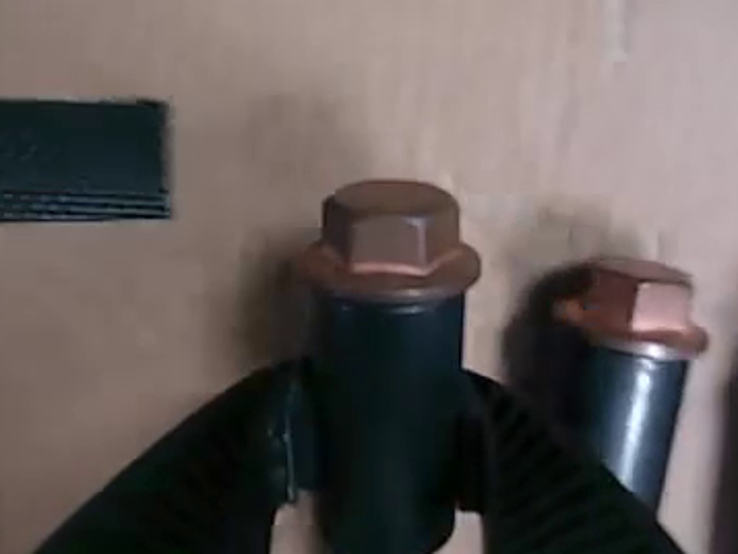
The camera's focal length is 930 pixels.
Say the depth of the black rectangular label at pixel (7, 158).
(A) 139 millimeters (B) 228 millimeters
A
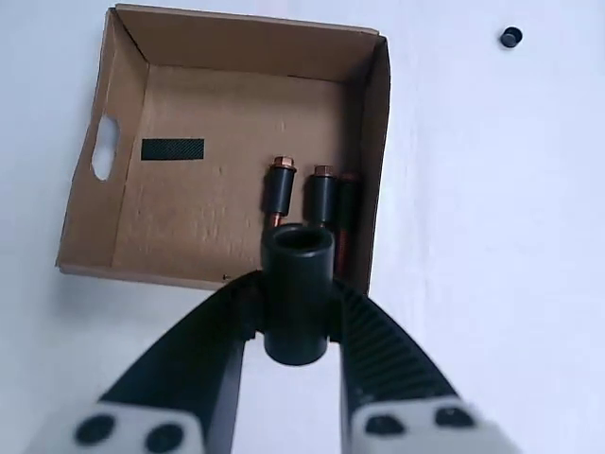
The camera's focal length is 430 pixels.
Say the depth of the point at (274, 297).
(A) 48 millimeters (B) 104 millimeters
B
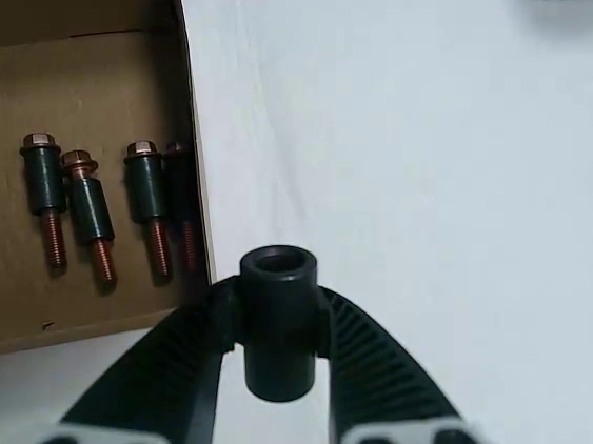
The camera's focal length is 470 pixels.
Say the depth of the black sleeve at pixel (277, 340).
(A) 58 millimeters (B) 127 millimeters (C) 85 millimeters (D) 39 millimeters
B
